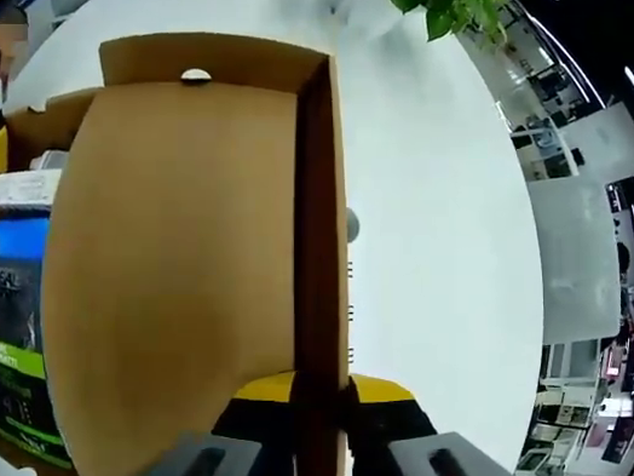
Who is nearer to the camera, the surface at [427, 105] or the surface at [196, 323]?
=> The surface at [196, 323]
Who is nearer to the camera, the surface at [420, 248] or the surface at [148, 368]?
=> The surface at [148, 368]
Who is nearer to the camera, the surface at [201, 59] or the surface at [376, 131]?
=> The surface at [201, 59]
